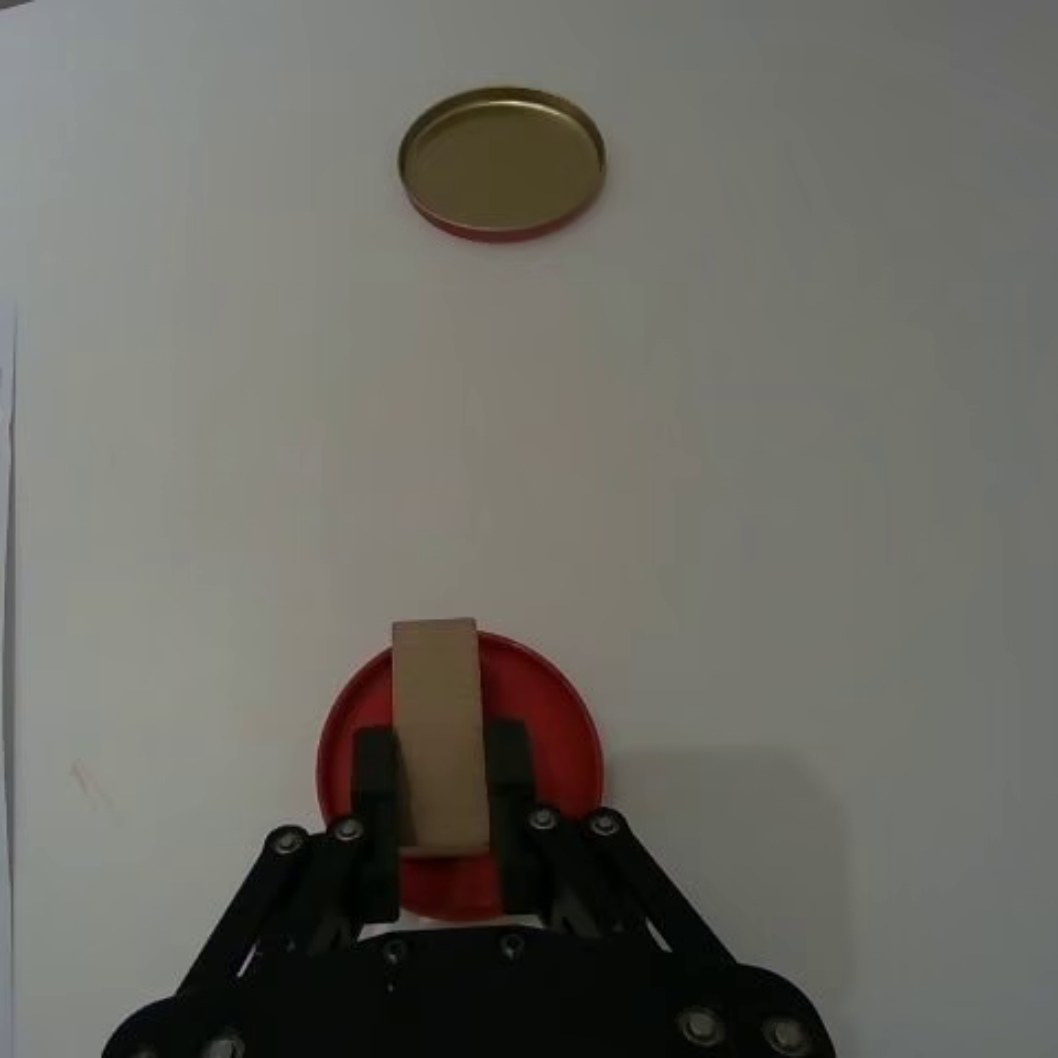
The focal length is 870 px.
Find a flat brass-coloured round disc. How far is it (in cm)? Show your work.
Pixel: (505, 162)
Opposite edges: (397, 164), (607, 164)
Apparent size = 607 - 397 = 210 px
Real size: about 6.7 cm
Depth = focal length * real size / apparent size = 870 * 6.7 / 210 = 27.8 cm
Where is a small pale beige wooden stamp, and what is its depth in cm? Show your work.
Pixel: (439, 730)
Opposite edges: (432, 619), (446, 857)
Apparent size = sqrt((446 - 432)^2 + (857 - 619)^2) = 238 px
Real size: about 4.3 cm
Depth = focal length * real size / apparent size = 870 * 4.3 / 238 = 15.7 cm
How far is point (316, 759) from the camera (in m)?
0.204
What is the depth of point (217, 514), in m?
0.235
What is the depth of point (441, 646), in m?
0.165
